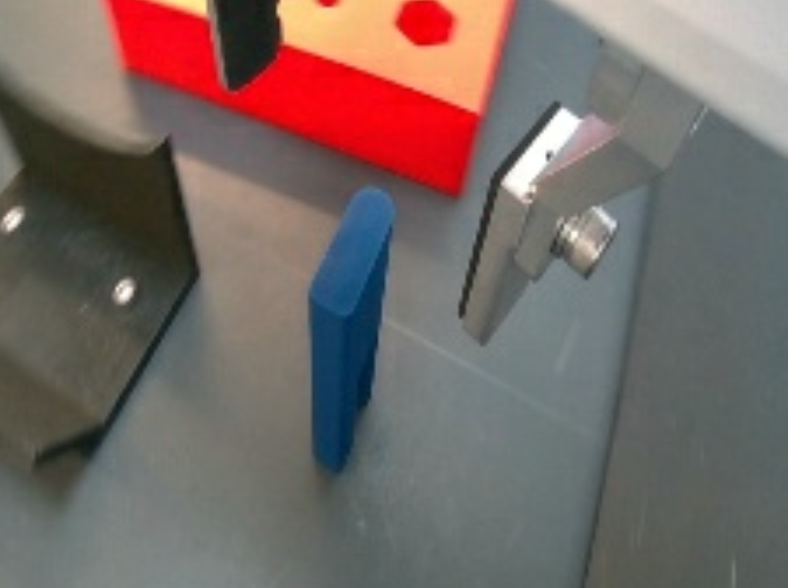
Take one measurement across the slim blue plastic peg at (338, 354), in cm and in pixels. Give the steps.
Real size ≈ 10.4 cm
Edges: (324, 466), (361, 189)
Size in pixels = sqrt((361 - 324)^2 + (466 - 189)^2) = 279 px
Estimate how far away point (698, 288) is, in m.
0.254
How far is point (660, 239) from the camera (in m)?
0.288
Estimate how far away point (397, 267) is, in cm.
29.4
